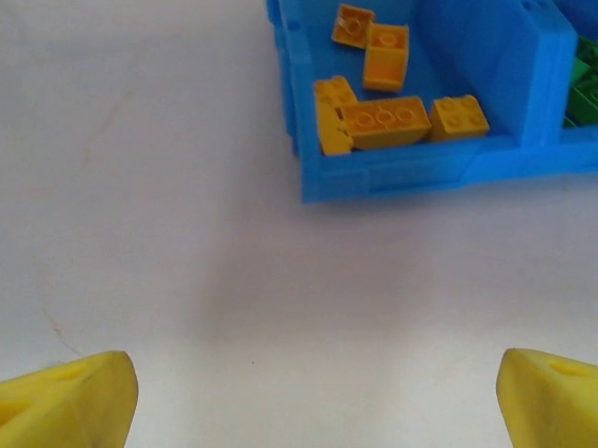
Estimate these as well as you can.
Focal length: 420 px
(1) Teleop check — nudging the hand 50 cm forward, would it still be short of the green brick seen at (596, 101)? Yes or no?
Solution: No
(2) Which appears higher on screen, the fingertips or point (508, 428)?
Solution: The fingertips
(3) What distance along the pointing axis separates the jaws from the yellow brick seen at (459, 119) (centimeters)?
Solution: 22.5
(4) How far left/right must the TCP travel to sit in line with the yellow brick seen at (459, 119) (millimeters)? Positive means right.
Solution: 102
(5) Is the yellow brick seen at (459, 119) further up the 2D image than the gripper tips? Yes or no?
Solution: Yes
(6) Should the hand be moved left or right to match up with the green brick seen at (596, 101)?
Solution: right
